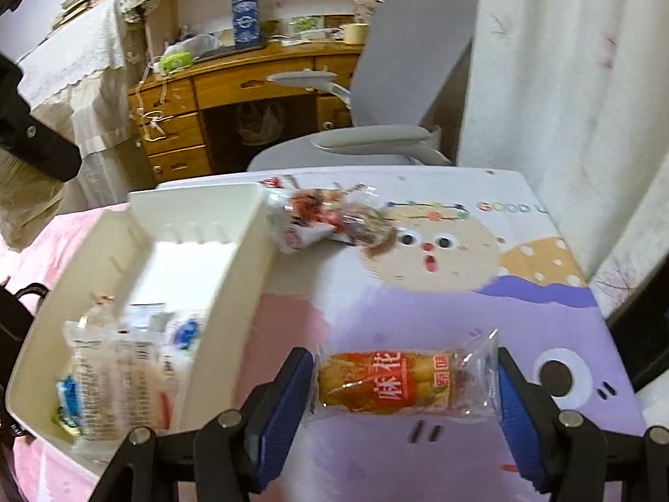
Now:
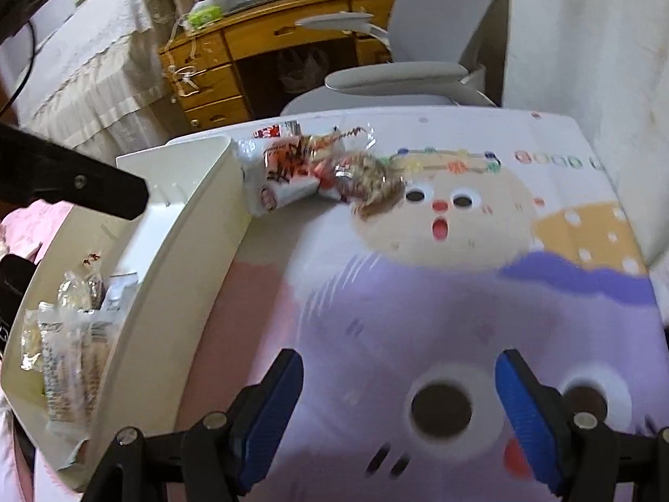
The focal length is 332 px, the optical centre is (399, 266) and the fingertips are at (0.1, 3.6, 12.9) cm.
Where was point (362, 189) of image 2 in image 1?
[371, 234]
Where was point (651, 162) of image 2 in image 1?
[584, 205]
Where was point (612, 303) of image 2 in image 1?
[565, 308]
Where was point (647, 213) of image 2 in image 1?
[583, 242]
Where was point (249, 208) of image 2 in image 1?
[278, 248]
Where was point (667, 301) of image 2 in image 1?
[605, 301]
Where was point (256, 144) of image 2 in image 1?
[277, 193]
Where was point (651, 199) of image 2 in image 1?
[586, 232]
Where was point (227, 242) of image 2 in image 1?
[258, 276]
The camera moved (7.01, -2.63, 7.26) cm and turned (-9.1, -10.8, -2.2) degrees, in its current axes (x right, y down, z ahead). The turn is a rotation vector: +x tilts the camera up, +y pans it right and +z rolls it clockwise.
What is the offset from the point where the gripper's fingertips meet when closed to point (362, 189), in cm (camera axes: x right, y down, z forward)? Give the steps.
In image 1: (371, 234)
Lens distortion: small
Without the rotation = (371, 234) rotated by (9.1, 10.8, 2.2) degrees = (436, 179)
Shift in x = 436 - 362 = 74 px
Pixels from centre = 436 - 399 = 37 px
Depth = (focal length × move right - pixels from centre × move ahead) / shift = (332 × 7.01 - 37 × 7.26) / 74 = (2327.32 - 268.62) / 74 = 2058.7 / 74 = 27.8 cm
Right of the camera ≈ -3.1 cm
Down from the camera ≈ -6.6 cm
Offset = (right, down, depth) - fingertips = (-3.1, -6.6, 27.8) - (0.1, 3.6, 12.9) = (-3.2, -10.2, 14.9) cm
Between the fingers? no
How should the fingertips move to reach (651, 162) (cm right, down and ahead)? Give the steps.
In image 1: (584, 205)
Lens distortion: too large to triangulate
Depth ≈ 21.7 cm
Right of the camera ≈ 22.0 cm
Down from the camera ≈ -9.1 cm
Offset = (right, down, depth) - fingertips = (22.0, -9.1, 21.7) - (0.1, 3.6, 12.9) = (21.9, -12.7, 8.8) cm
Between the fingers? no
